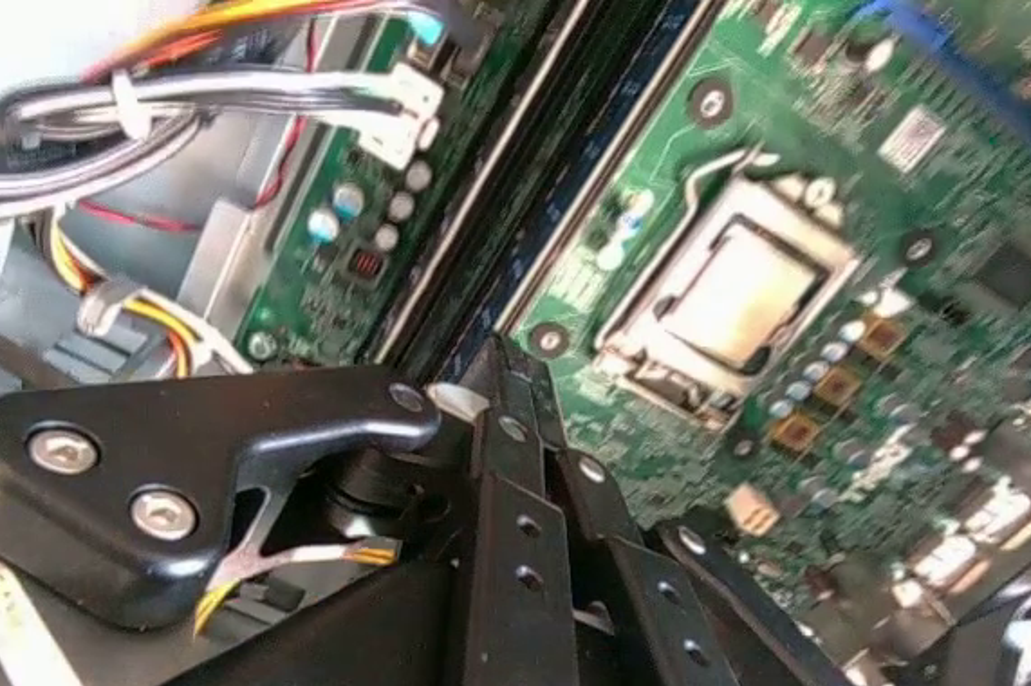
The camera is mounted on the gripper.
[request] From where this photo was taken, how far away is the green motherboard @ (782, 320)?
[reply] 8.1 in.
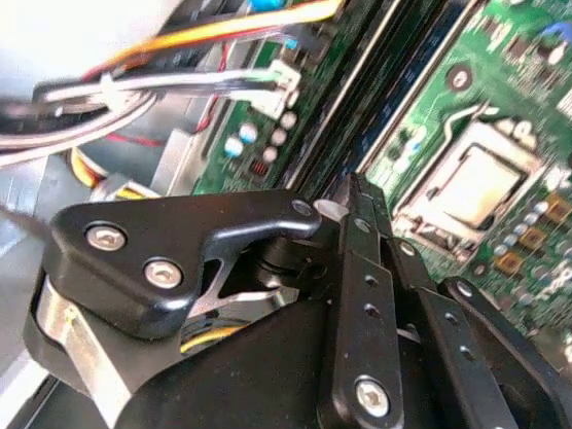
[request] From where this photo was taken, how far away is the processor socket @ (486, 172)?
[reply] 7.7 in.
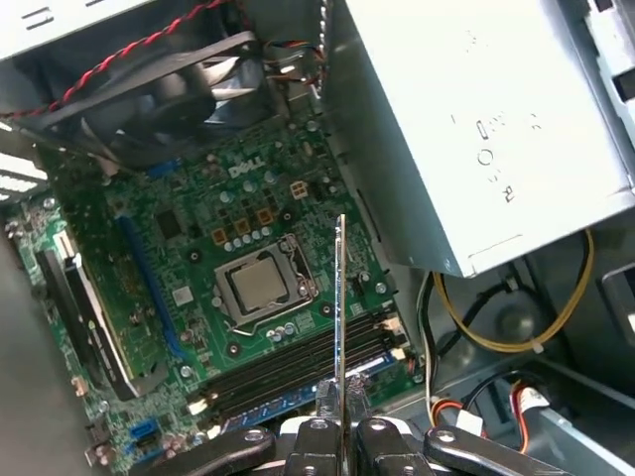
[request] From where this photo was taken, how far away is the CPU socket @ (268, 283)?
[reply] 11.4 in.
